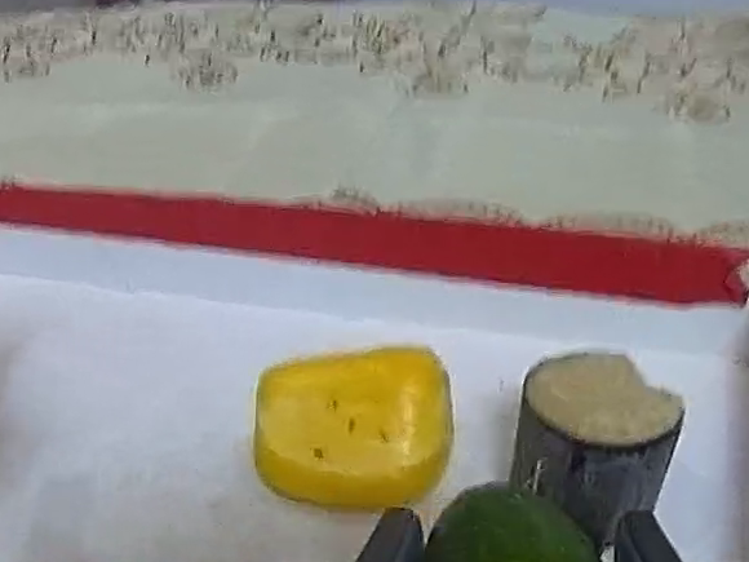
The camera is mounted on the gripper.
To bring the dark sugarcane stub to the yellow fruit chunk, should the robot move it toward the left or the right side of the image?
Left.
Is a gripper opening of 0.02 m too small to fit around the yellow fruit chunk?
Yep.
